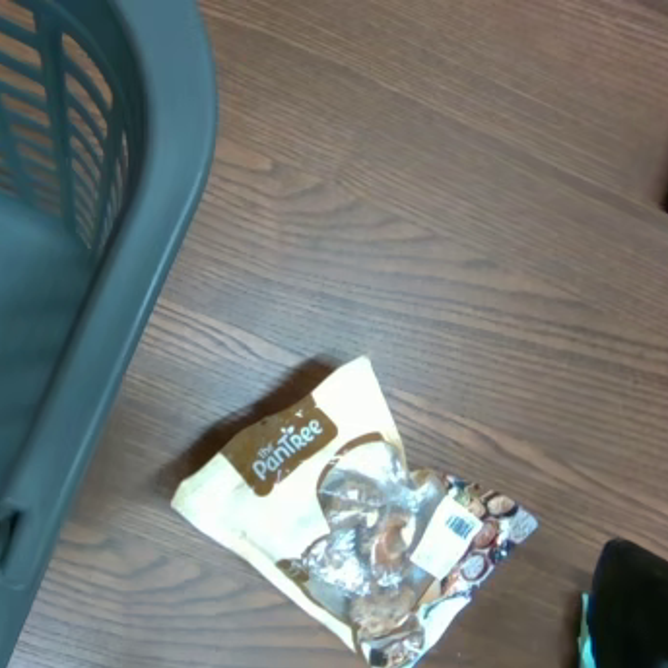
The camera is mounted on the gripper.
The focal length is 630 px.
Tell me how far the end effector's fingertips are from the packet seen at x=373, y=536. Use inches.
Approximately 13.5 in.
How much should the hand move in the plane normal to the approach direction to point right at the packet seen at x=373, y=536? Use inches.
3.2 in right, 8.7 in down.
